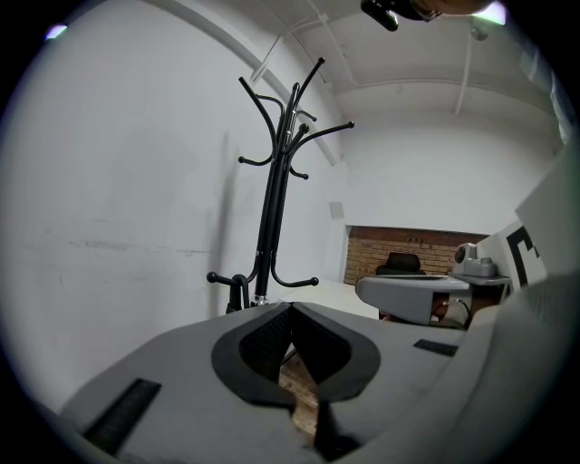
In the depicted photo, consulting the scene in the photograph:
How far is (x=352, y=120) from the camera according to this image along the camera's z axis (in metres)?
1.810

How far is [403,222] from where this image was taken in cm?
131.7

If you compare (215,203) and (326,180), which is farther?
(326,180)

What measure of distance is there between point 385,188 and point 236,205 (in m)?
1.716

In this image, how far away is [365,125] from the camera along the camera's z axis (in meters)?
1.669

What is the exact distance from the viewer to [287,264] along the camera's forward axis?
964 millimetres

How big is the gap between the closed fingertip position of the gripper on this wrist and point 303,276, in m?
1.104

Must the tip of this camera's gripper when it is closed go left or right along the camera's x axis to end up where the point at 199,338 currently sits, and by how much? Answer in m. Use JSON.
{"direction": "left", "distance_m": 0.054}

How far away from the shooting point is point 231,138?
53.2 centimetres

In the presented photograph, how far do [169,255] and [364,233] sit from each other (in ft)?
6.067

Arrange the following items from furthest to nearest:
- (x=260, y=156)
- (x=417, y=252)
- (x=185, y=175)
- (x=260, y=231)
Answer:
(x=417, y=252) > (x=260, y=156) > (x=185, y=175) > (x=260, y=231)

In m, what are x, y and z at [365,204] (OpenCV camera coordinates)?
(0.934, -0.343, 1.562)

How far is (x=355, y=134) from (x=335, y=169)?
81.7 centimetres

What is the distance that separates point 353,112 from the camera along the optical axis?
1.773 meters

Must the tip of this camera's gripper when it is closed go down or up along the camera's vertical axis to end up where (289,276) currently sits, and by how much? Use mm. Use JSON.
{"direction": "down", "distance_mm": 286}

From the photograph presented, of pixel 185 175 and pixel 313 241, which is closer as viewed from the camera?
pixel 185 175

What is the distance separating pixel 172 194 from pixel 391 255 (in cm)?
181.0

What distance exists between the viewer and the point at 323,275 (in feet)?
5.020

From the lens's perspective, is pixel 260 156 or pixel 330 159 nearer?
pixel 260 156

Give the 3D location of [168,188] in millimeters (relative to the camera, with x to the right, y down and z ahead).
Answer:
(-419, -147, 364)

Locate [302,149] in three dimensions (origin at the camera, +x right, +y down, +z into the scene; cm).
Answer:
(9.8, -70.2, 105.2)

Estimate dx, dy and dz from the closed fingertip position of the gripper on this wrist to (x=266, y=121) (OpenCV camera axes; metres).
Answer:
(-0.074, -0.359, 0.207)

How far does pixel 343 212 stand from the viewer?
1.580m

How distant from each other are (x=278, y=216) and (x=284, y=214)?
0.554 m

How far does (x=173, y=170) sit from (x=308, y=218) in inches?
39.10

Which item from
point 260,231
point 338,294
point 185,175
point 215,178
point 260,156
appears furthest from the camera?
point 338,294

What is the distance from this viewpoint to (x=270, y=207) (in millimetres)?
340
